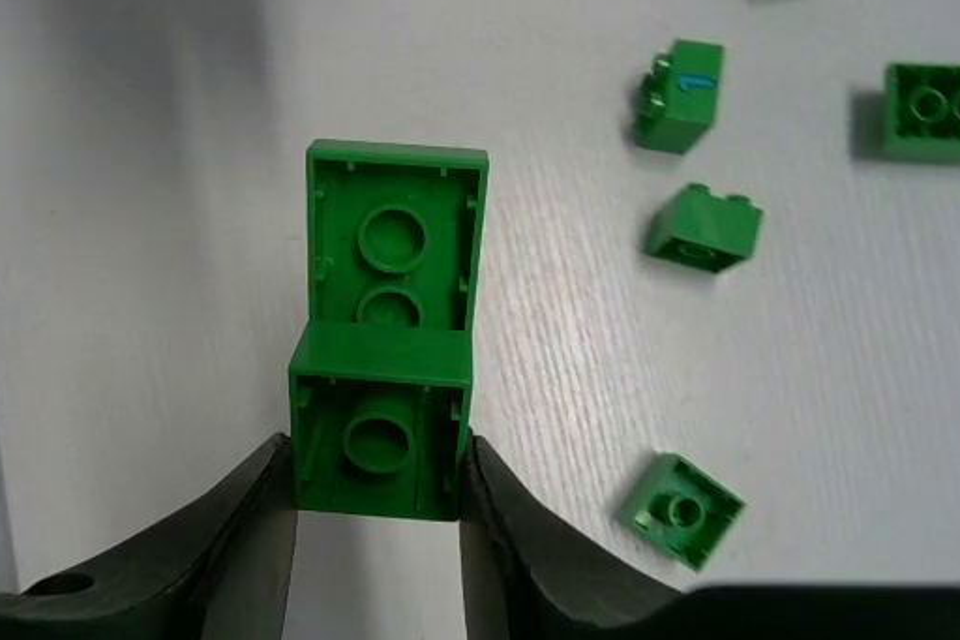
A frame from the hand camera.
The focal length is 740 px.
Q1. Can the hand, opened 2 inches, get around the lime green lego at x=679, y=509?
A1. Yes

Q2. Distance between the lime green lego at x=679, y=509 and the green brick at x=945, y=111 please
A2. They're about 7.4 inches apart.

